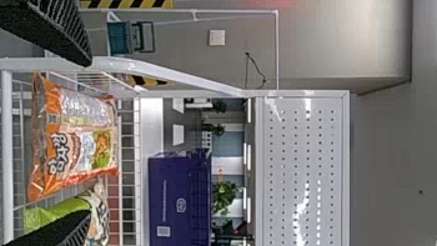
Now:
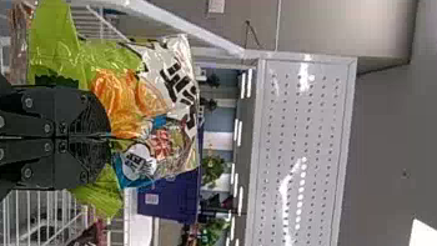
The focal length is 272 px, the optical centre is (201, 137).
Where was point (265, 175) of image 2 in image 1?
[270, 207]
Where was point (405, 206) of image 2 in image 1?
[425, 226]
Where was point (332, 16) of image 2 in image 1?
[330, 41]
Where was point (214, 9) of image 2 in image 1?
[214, 42]
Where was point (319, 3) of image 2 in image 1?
[315, 30]
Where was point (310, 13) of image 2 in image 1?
[307, 39]
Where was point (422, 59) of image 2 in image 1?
[423, 76]
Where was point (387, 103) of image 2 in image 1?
[394, 120]
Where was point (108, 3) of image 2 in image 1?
[114, 69]
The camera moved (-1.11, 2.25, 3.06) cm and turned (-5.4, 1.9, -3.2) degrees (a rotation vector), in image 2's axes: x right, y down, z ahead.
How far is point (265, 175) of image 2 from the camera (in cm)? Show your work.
Match in image 1: (270, 207)
Lens distortion: small
Without the rotation = (270, 207) rotated by (5.4, -1.9, 3.2) degrees = (256, 183)
Disparity in x = 256 - 265 = -9 px, too small to triangulate
Estimated depth ≈ 55.0 cm
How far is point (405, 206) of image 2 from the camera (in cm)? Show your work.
Match in image 1: (425, 226)
Lens distortion: small
Without the rotation = (425, 226) rotated by (5.4, -1.9, 3.2) degrees = (400, 208)
Disparity in x = 400 - 405 = -5 px, too small to triangulate
Estimated depth ≈ 204.7 cm
